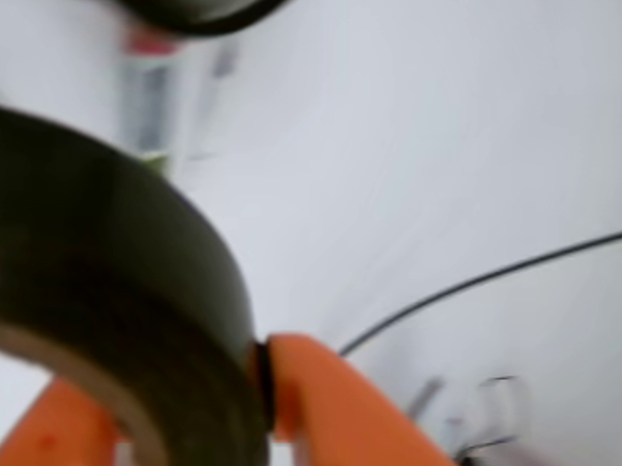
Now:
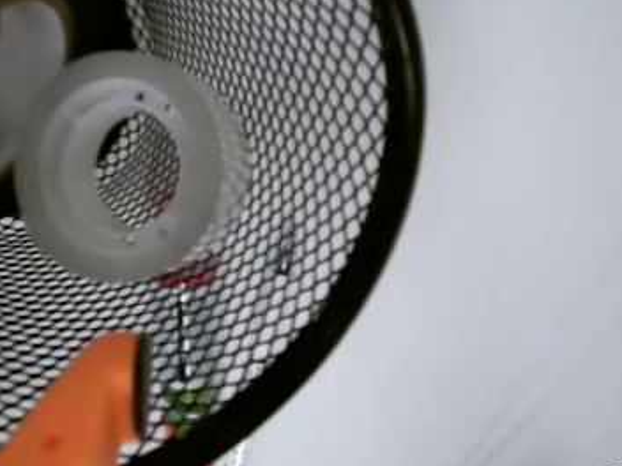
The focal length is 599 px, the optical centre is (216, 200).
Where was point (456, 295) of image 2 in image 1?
[342, 136]
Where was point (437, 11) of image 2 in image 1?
out of view
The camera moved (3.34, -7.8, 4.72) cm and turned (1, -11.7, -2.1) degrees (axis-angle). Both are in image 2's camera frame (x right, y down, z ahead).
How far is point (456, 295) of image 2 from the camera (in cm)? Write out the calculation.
Same point in image 1: (342, 136)
Lens distortion: small
Corrected for the turn = (342, 136) rotated by (-1, 11.7, 2.1) degrees = (479, 150)
Shift in y = 150 - 295 = -145 px
Pixels from centre = 150 - 200 = -50 px
Depth = (focal length × move down - pixels from centre × move ahead) / shift = (599 × (-7.8) - (-50) × 4.72) / (-145) = (-4672.2 - (-236)) / (-145) = -4436.2 / (-145) = 30.6 cm
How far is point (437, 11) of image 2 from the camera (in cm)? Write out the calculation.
Same point in image 1: out of view, so can't triangulate
Depth ≈ 22.6 cm
